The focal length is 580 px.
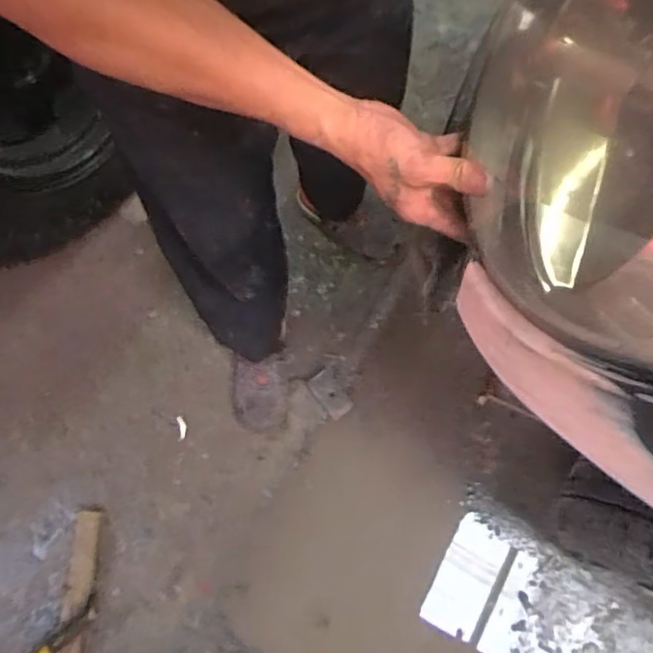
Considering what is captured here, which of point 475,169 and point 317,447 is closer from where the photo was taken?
point 475,169

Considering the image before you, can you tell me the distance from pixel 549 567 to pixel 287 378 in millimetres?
589

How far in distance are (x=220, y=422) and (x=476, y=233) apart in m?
0.803

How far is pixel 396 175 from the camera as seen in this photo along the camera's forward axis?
16.88 inches

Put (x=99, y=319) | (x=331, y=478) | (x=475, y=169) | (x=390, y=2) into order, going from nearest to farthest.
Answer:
(x=475, y=169) < (x=390, y=2) < (x=331, y=478) < (x=99, y=319)

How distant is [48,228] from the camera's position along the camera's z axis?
107.1 cm

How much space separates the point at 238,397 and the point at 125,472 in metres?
0.273

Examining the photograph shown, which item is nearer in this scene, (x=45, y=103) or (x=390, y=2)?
(x=390, y=2)

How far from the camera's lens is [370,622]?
103.5cm

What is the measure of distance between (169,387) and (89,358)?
17.7 cm

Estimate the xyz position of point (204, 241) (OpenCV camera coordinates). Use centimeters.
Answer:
(-15.7, -11.2, 75.8)

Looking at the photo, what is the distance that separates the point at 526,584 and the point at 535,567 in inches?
1.32

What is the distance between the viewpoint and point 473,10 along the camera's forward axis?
54.37 inches

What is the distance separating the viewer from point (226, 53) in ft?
1.227

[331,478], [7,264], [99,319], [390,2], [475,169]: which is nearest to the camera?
[475,169]

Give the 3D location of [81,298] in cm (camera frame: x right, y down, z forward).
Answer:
(-50.2, -6.1, 123.3)

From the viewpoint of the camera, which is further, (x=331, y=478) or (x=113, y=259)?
(x=113, y=259)

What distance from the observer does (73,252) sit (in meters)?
1.228

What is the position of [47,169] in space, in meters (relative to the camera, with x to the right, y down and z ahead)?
(-0.491, -0.279, 1.046)

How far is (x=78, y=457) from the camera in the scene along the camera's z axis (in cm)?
117.7

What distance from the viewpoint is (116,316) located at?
4.063ft

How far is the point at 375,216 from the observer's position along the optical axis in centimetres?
120.0

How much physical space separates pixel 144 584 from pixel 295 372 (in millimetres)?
458
